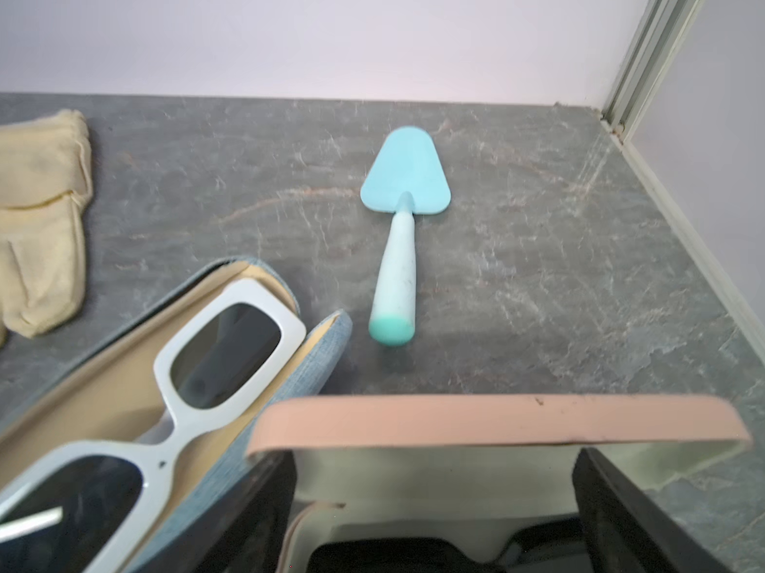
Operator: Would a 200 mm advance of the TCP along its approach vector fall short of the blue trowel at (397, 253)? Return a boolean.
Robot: False
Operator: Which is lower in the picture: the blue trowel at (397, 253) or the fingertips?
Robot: The fingertips
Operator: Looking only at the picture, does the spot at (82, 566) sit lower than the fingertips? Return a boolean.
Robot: True
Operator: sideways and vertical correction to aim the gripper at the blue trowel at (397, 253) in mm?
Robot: left: 23 / up: 9
